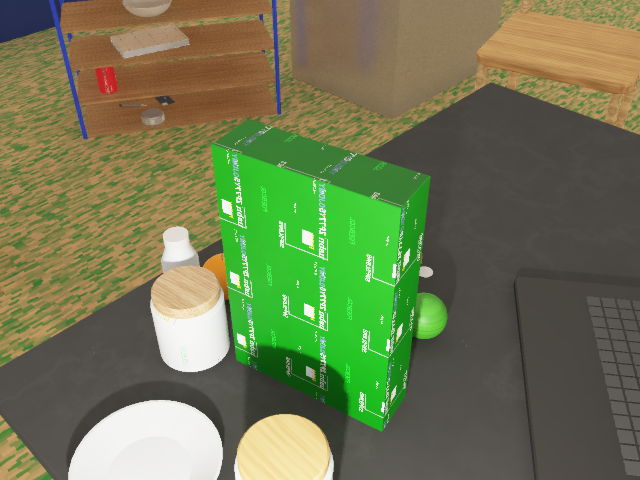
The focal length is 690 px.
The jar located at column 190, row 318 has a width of 3 inches.
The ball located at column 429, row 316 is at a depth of 32 inches.
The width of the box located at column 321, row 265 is 8 inches.
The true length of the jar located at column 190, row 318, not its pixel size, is 5 inches.
